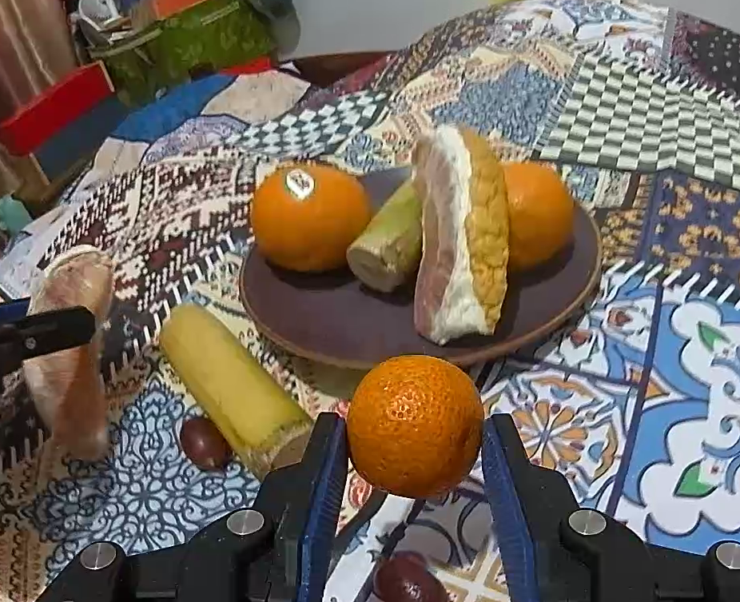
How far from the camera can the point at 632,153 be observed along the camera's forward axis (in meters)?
0.318

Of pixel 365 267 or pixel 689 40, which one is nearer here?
pixel 365 267

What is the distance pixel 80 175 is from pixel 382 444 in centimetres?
108.7

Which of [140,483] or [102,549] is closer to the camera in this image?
[102,549]

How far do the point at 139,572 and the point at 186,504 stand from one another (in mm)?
133

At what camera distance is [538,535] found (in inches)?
2.91

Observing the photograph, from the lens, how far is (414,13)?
53.37 inches

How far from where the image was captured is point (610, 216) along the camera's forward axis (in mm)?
266

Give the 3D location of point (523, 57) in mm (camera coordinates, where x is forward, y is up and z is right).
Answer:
(422, 238, 144)

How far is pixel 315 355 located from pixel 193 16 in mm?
1541

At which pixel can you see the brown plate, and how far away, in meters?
[336,322], 0.243 meters

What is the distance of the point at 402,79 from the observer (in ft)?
1.753

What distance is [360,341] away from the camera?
0.735 ft

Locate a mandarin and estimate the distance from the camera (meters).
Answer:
(416, 427), 0.110 meters

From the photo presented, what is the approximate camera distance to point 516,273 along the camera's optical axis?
9.38 inches

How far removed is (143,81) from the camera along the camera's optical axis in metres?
1.447

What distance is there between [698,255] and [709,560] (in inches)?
8.52

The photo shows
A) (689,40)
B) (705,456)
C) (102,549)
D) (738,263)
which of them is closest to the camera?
(102,549)

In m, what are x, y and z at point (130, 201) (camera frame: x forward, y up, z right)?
(0.412, 0.091, -0.221)
